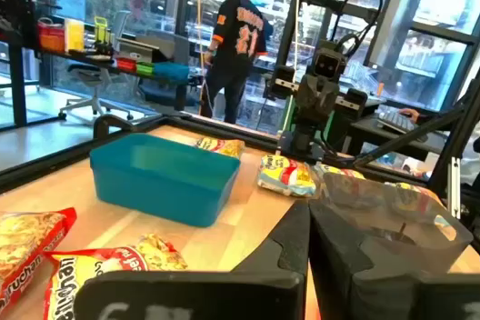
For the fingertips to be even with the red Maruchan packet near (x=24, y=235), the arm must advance 0.120 m.
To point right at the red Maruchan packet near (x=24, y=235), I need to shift 0.233 m left and 0.094 m down.
